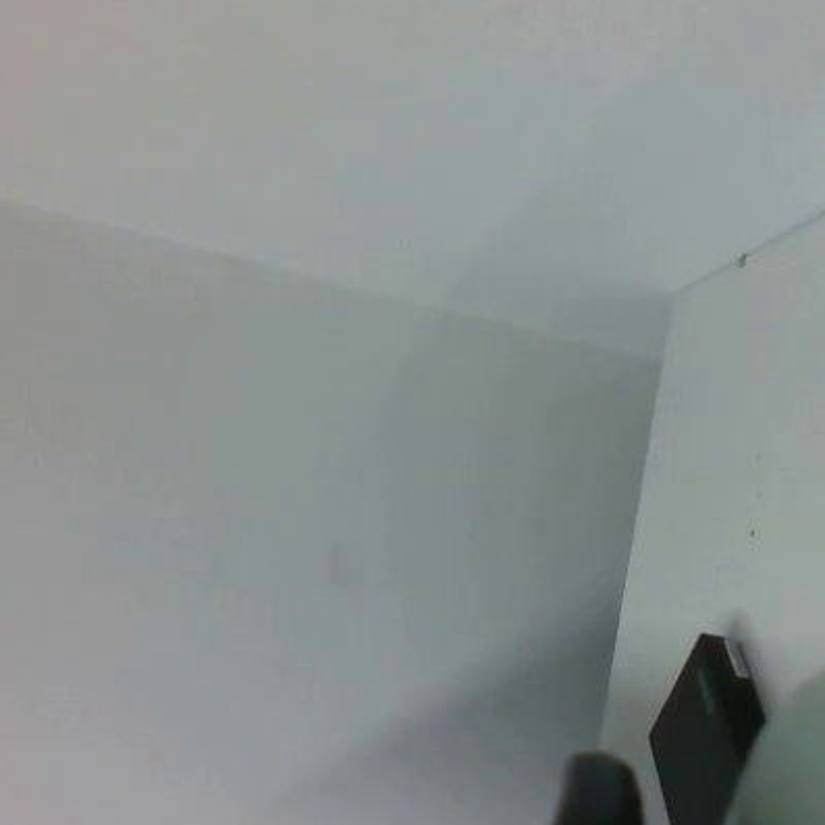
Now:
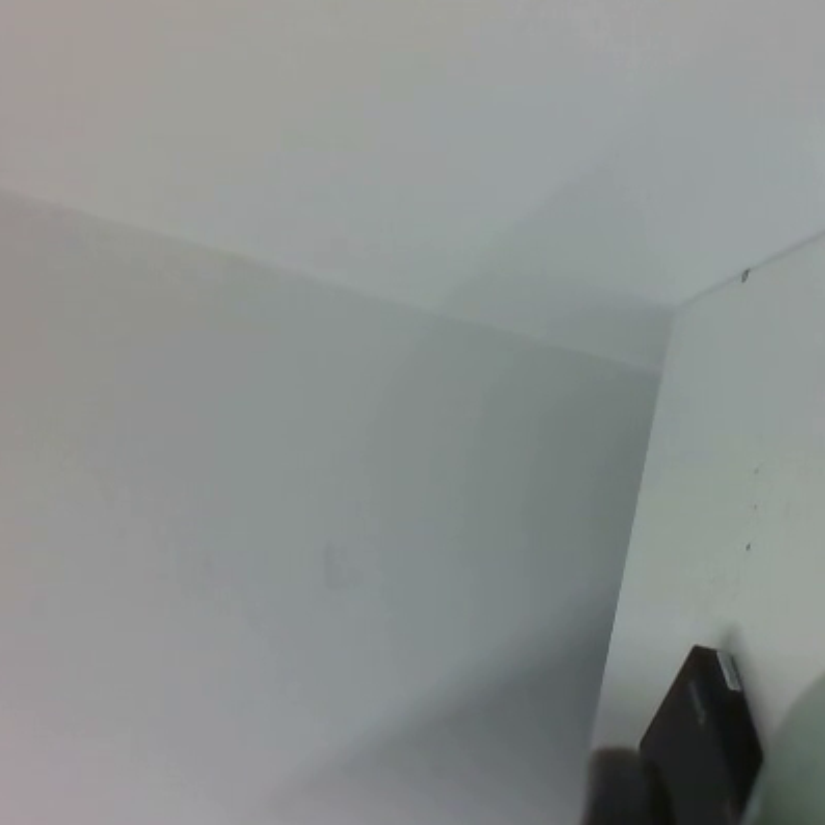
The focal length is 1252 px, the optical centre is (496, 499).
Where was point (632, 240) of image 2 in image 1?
[628, 228]
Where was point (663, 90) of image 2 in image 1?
[653, 76]
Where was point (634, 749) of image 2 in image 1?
[644, 739]
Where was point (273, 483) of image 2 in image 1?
[275, 483]
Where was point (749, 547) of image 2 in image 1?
[753, 534]
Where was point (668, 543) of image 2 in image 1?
[672, 532]
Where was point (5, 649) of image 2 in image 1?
[12, 656]
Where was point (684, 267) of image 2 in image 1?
[681, 254]
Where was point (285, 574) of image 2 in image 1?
[290, 574]
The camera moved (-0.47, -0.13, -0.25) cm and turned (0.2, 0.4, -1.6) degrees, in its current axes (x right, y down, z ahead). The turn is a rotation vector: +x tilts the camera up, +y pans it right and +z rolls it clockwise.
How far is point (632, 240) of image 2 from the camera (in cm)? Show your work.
Same point in image 1: (628, 228)
Lens distortion: small
With the camera's turn undone = (628, 228) rotated by (-0.2, -0.4, 1.6) degrees = (627, 236)
Shift in x = 627 - 632 = -5 px, too small to triangulate
Estimated depth ≈ 101.2 cm
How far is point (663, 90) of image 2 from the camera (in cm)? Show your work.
Same point in image 1: (653, 76)
Lens distortion: small
With the camera's turn undone = (653, 76) rotated by (-0.2, -0.4, 1.6) degrees = (656, 86)
Shift in x = 656 - 663 = -7 px, too small to triangulate
Estimated depth ≈ 75.4 cm
